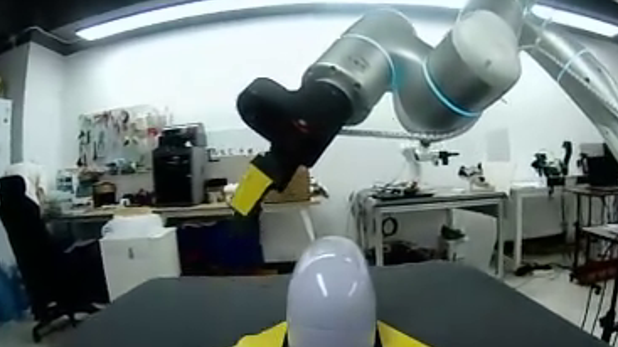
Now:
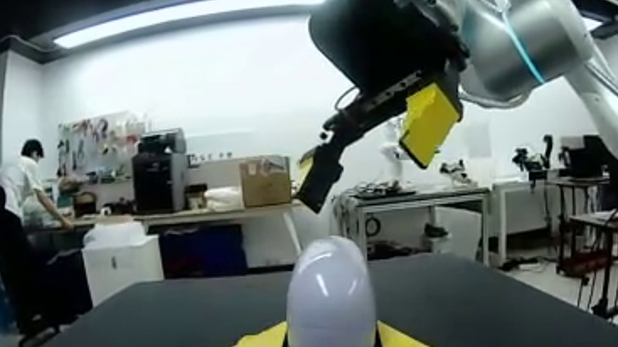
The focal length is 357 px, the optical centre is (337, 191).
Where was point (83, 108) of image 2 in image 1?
[104, 100]
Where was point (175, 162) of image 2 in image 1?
[196, 156]
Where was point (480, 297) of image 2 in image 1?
[483, 309]
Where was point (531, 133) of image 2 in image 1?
[550, 139]
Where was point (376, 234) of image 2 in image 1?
[393, 234]
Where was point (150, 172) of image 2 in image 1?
[170, 165]
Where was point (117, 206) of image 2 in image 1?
[136, 197]
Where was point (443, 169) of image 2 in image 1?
[462, 172]
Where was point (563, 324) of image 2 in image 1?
[558, 336]
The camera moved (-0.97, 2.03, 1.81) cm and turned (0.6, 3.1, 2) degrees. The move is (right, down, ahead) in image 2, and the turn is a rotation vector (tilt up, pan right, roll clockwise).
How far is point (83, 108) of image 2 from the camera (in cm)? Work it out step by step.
In image 1: (104, 100)
Lens distortion: too large to triangulate
Depth ≈ 288.6 cm
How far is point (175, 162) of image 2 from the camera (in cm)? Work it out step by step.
In image 1: (196, 156)
Lens distortion: too large to triangulate
Depth ≈ 255.4 cm
